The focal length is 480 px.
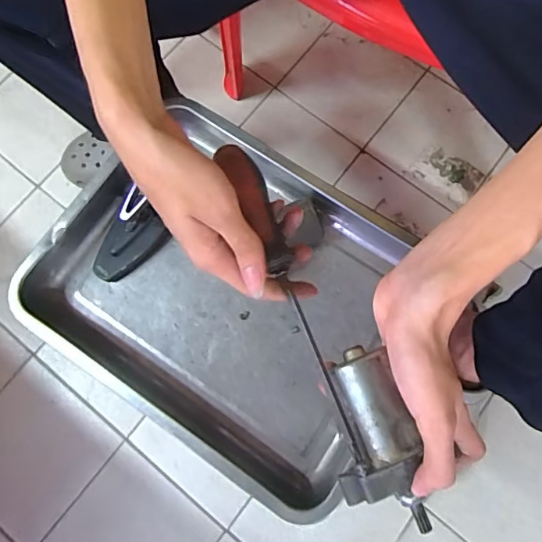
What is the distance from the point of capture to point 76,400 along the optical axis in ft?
2.638

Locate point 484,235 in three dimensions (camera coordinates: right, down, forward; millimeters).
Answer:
(124, -21, 269)

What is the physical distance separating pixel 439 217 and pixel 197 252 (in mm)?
599

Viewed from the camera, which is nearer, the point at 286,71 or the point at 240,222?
the point at 240,222

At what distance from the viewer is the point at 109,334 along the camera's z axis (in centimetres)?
55.0

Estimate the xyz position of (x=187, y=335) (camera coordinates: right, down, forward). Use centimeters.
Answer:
(-8.8, 6.8, 53.7)

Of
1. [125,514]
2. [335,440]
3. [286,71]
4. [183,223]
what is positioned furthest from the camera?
[286,71]

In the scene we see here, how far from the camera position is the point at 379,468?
1.012 feet

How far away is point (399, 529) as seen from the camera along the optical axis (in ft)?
2.400

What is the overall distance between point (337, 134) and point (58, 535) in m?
0.769

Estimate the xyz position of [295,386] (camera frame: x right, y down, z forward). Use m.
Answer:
(0.027, 0.119, 0.515)

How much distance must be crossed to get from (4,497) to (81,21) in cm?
75.0

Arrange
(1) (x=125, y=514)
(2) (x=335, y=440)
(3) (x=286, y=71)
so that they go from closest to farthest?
1. (2) (x=335, y=440)
2. (1) (x=125, y=514)
3. (3) (x=286, y=71)

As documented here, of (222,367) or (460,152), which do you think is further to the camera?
(460,152)

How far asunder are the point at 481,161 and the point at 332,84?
0.307 m

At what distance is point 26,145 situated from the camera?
0.885 metres

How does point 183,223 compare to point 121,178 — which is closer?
point 183,223

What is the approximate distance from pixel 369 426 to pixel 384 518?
0.506 meters

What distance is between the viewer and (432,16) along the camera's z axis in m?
0.338

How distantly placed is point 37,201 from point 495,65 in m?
0.780

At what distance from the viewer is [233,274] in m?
0.320

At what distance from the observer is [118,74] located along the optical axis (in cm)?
28.1

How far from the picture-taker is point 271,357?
523 millimetres
